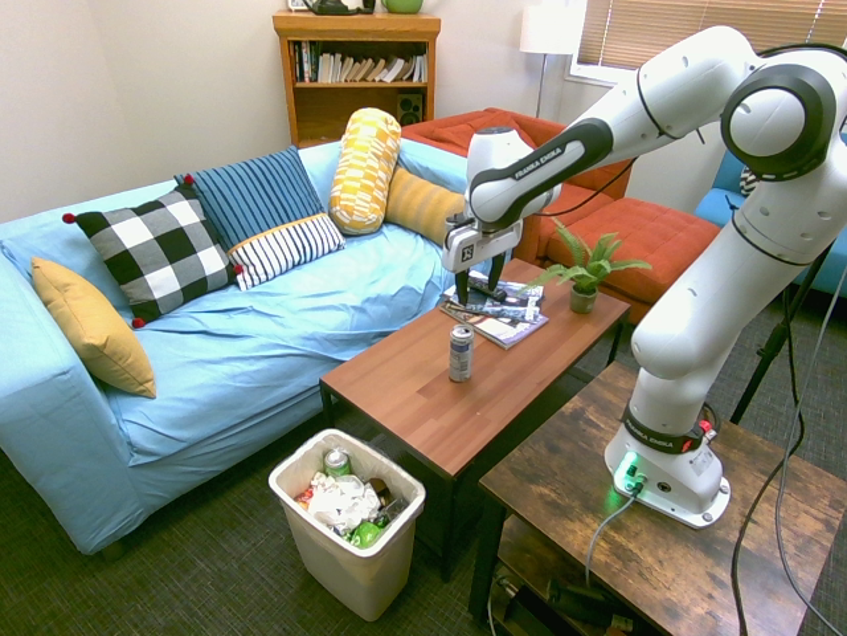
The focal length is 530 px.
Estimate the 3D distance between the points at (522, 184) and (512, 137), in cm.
15.4
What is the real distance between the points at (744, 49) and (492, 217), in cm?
38.0
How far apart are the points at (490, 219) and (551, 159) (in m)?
0.14
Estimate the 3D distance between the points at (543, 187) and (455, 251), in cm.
24.2
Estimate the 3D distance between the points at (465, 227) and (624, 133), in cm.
34.7
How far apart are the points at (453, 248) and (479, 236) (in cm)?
6.4
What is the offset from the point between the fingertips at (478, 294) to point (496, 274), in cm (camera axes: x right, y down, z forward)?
3.8, -4.2, -0.8
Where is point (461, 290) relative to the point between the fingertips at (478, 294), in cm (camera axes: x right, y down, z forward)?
-4.0, -0.6, -4.6
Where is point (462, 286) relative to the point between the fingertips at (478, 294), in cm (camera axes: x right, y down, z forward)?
-3.8, -1.3, -5.8
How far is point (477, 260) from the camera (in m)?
1.03
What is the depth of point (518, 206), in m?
0.82
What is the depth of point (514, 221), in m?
0.84
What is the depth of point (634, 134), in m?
0.70
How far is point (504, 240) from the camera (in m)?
1.07
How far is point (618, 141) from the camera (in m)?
0.71
